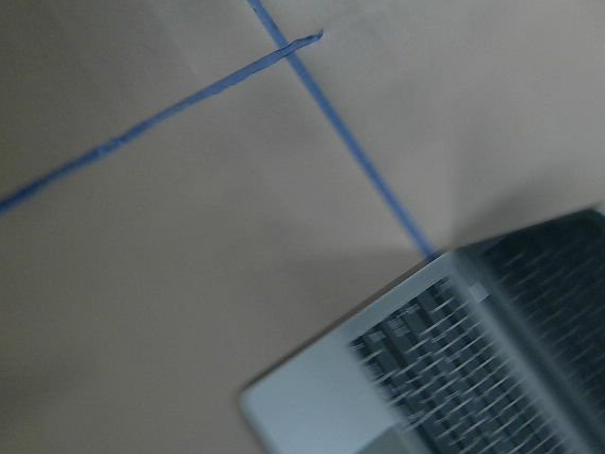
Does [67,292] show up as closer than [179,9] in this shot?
Yes

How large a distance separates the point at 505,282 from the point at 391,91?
0.196 metres

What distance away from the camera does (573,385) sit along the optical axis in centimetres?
40.4

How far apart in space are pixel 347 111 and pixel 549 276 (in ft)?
0.742

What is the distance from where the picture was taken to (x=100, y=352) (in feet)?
1.234

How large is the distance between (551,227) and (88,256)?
0.390 metres

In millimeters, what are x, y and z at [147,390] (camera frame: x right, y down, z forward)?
(-117, 123, 374)

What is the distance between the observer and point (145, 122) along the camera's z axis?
0.417m

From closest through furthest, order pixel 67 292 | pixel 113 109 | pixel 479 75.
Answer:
pixel 67 292 → pixel 113 109 → pixel 479 75

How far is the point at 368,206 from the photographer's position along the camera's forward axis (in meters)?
0.422

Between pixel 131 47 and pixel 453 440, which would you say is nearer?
pixel 453 440

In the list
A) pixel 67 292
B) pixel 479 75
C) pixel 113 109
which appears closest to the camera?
pixel 67 292

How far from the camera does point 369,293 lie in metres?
0.406

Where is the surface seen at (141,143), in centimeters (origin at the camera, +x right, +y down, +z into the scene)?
(-13.3, -6.9, 41.3)

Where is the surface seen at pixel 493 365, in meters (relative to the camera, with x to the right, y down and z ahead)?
(0.157, 0.113, 0.400)

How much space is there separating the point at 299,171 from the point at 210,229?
0.090 m

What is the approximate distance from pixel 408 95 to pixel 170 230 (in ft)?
0.786

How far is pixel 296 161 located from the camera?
1.391ft

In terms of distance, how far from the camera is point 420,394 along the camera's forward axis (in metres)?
0.389

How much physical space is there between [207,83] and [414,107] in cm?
18.4

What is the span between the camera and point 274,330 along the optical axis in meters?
0.392

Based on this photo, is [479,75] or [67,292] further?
[479,75]

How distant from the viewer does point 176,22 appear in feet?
1.441
